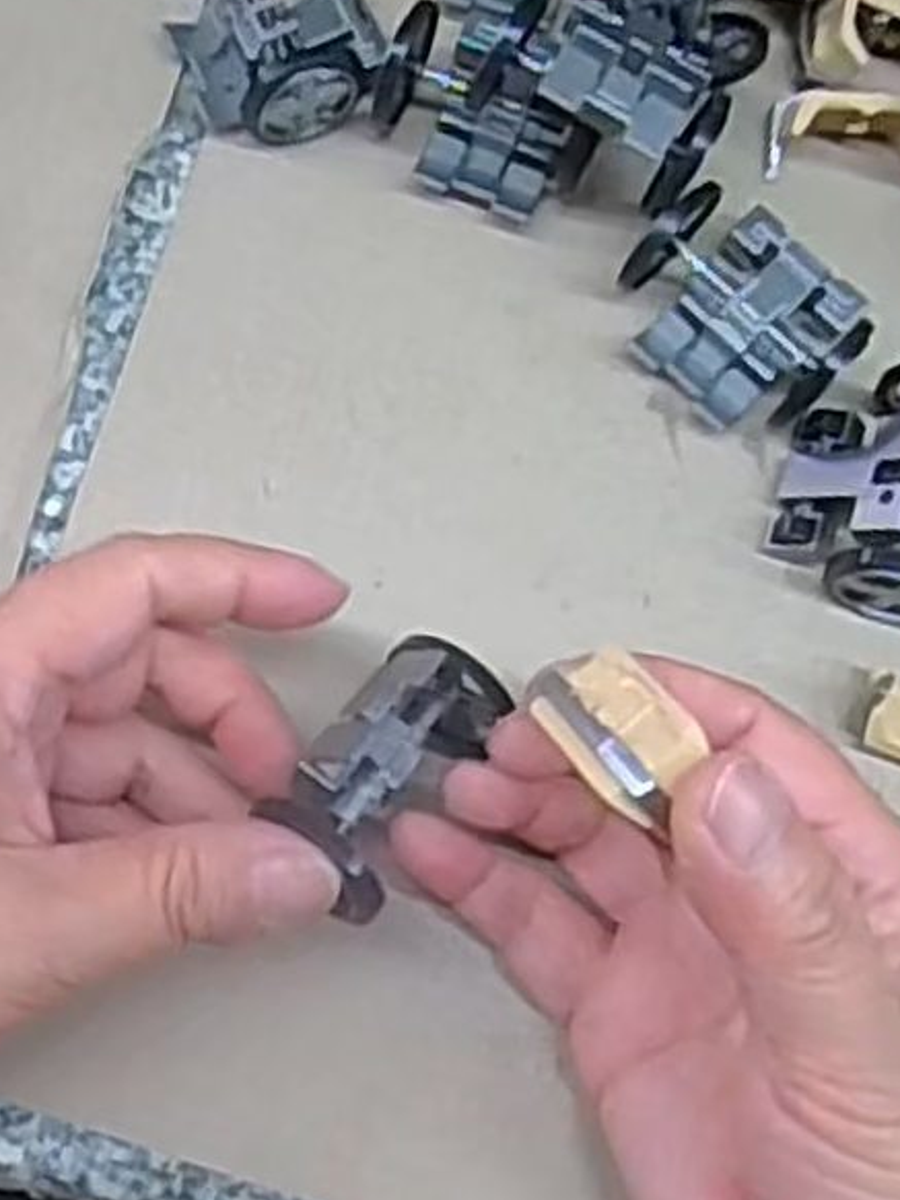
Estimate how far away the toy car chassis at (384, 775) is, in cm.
26.6
